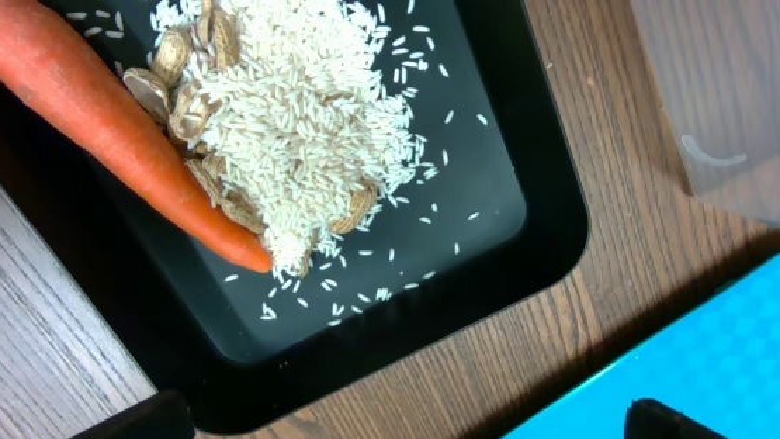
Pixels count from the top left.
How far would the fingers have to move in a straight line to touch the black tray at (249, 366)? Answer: 14.9 centimetres
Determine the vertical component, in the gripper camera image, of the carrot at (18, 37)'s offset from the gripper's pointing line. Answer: 7.1 centimetres up
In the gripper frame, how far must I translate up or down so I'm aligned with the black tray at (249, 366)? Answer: 7.4 centimetres down
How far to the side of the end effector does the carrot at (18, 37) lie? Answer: 12.6 centimetres to the left
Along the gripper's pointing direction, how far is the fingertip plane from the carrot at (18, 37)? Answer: 9.1 centimetres
